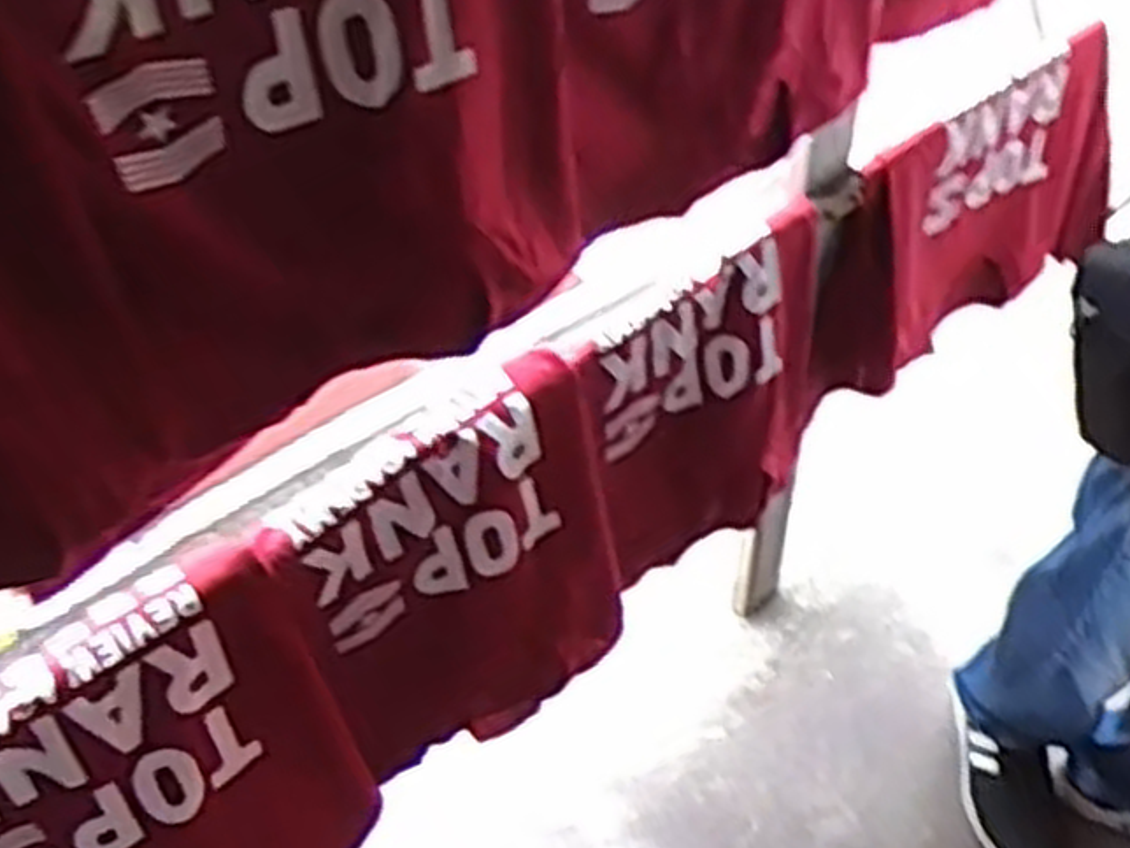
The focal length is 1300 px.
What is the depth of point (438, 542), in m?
1.083
